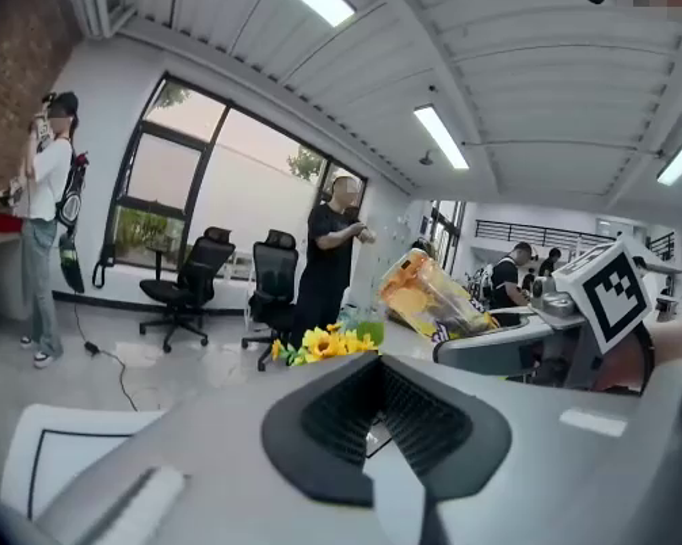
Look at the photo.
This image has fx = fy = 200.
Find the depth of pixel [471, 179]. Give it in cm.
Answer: 303
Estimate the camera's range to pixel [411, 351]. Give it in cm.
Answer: 253
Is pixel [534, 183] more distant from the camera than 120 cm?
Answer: Yes.
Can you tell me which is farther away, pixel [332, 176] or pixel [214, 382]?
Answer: pixel [332, 176]
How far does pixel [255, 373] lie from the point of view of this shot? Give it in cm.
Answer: 155
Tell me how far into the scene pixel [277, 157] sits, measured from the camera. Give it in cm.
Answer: 271
